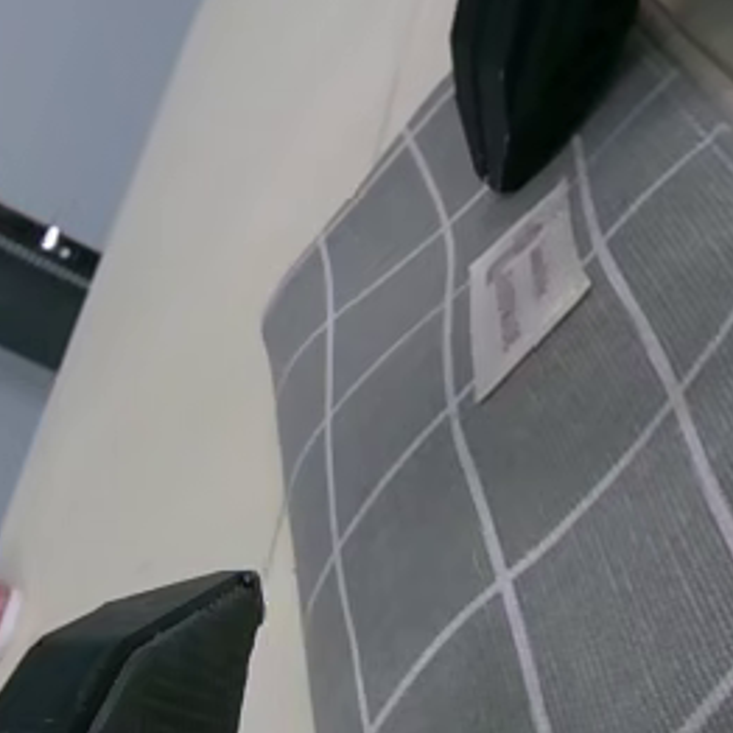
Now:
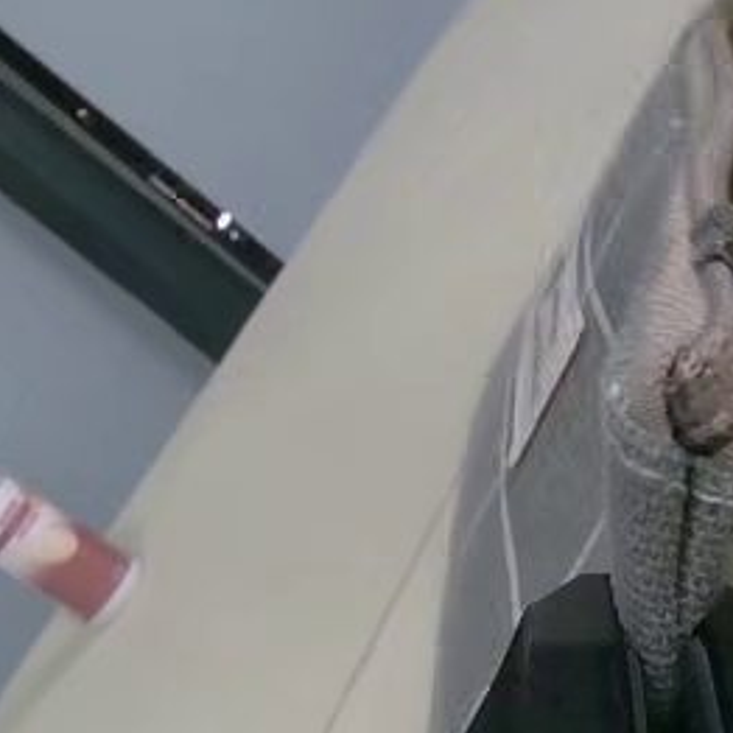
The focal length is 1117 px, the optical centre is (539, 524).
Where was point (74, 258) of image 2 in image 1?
out of view
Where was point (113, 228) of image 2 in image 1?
out of view
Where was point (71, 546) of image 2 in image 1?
out of view
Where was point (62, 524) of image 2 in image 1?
out of view
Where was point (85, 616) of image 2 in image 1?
out of view
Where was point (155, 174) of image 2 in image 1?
out of view
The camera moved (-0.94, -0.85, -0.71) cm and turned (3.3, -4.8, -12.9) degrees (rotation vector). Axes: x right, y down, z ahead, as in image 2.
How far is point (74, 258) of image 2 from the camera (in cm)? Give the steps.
Same point in image 1: out of view, so can't triangulate
Depth by eye ≈ 92.3 cm
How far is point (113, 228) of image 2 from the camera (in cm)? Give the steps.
Same point in image 1: out of view, so can't triangulate
Depth by eye ≈ 89.3 cm
